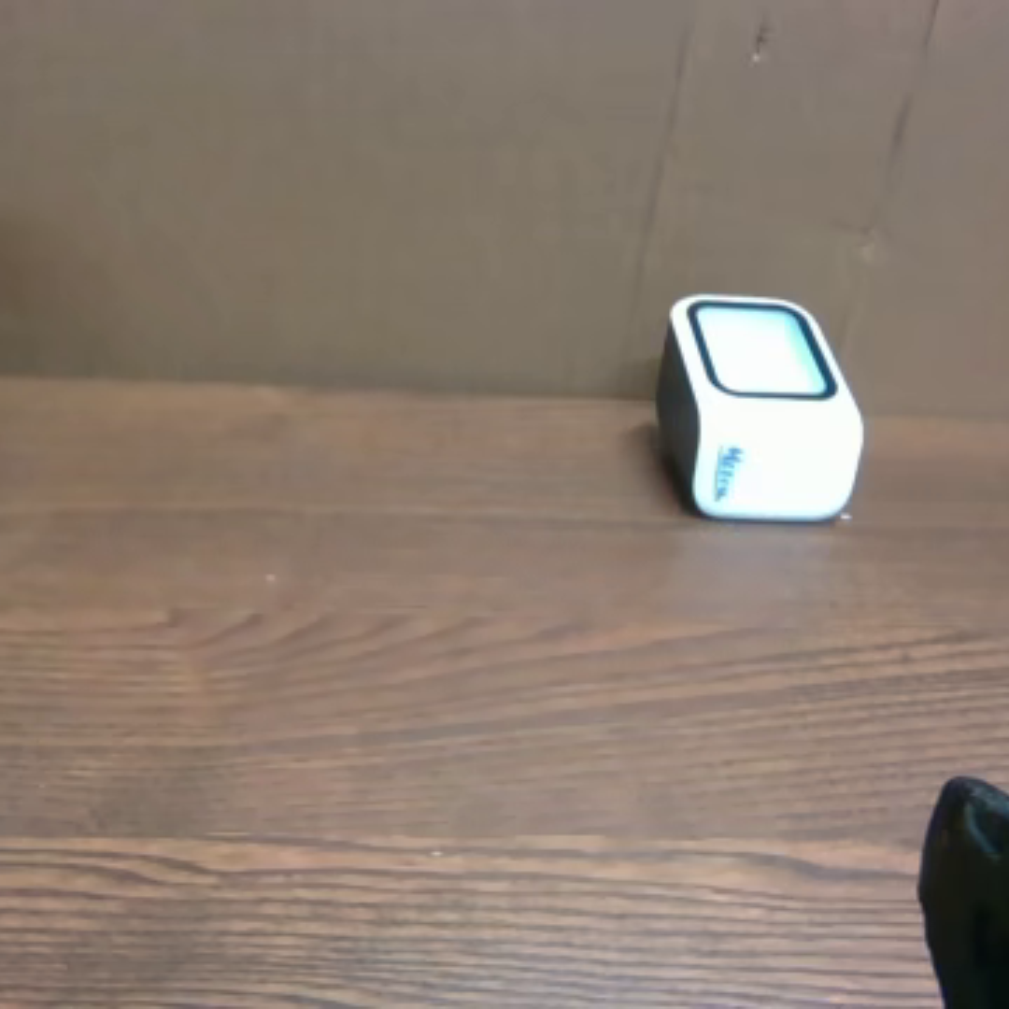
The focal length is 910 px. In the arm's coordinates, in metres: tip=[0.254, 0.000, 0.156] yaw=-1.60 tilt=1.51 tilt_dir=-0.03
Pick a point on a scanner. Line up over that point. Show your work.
Scanner: pixel (758, 413)
Where the gripper would land: below the picture
Error right in the picture ≈ 0.180 m
Error up in the picture ≈ 0.371 m
Picture right, in the arm's axes = (cos(yaw), sin(yaw)) = (cos(-1.60), sin(-1.60)) = (-0.029, -1.000)
Picture up, in the arm's axes = (-sin(yaw), cos(yaw)) = (1.000, -0.029)
Move = error right × picture right + error up × picture up = 0.180 × (-0.029, -1.000) + 0.371 × (1.000, -0.029) = (0.366, -0.191) m
New position = tip + move = (0.254, 0.000) + (0.366, -0.191) = (0.620, -0.191) m
Length of the move = √(0.366² + (-0.191)²) = 0.413 m
Lined up to begin with (within 0.02 m)? 0.413 ≥ 0.02, so no
